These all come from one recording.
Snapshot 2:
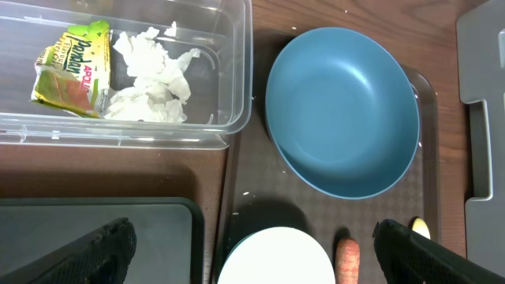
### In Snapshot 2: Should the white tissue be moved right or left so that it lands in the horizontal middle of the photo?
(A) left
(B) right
B

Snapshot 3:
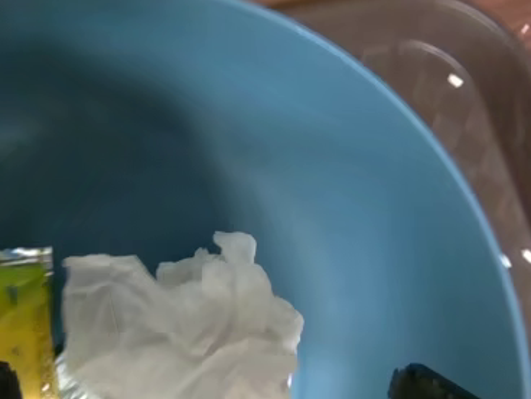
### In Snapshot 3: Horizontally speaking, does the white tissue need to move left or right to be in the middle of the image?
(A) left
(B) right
B

